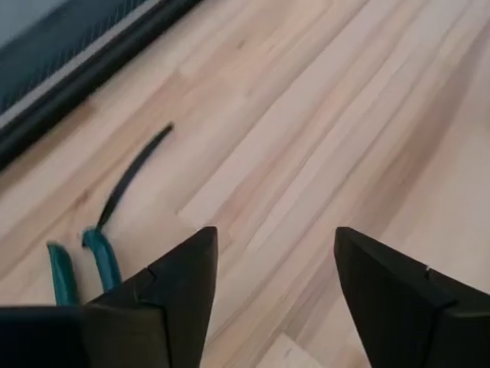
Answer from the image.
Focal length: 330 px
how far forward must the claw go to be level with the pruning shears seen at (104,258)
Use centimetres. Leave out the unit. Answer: 10.5
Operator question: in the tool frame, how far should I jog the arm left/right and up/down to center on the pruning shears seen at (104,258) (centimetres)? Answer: left 11.3 / down 7.2
